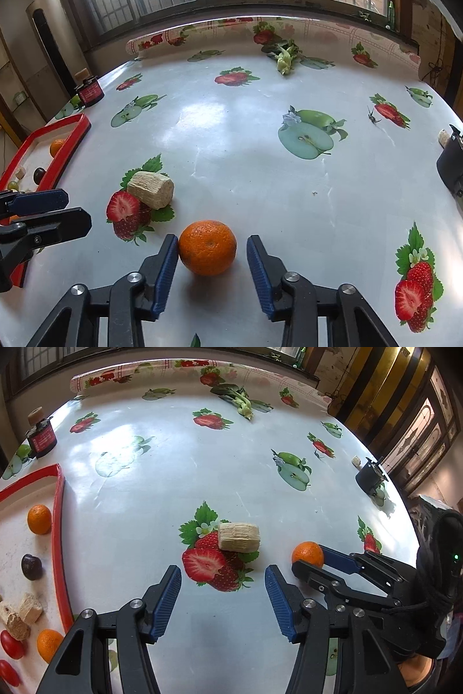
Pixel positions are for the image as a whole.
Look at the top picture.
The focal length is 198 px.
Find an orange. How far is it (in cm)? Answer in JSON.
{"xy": [208, 248], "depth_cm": 10.9}
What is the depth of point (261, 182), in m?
0.16
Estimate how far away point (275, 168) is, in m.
0.17
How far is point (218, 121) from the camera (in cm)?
22.3
